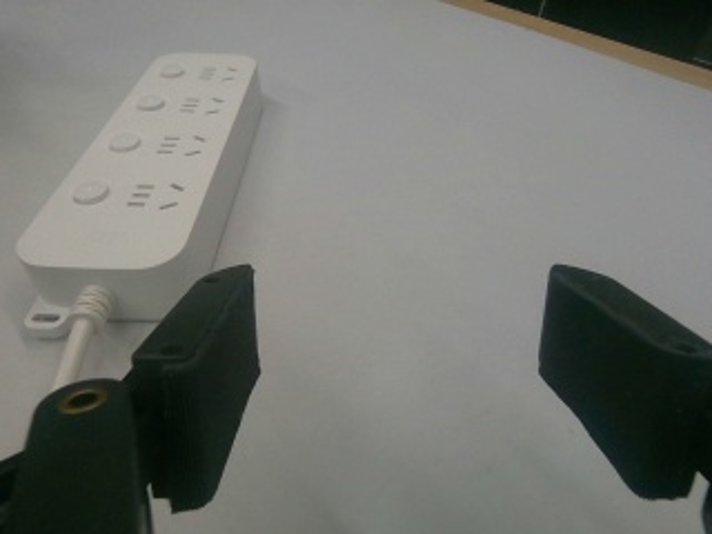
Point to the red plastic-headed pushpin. Not in frame
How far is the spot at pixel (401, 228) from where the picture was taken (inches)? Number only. 10.1
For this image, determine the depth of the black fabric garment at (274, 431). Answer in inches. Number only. Can't see any black fabric garment
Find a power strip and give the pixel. (150, 163)
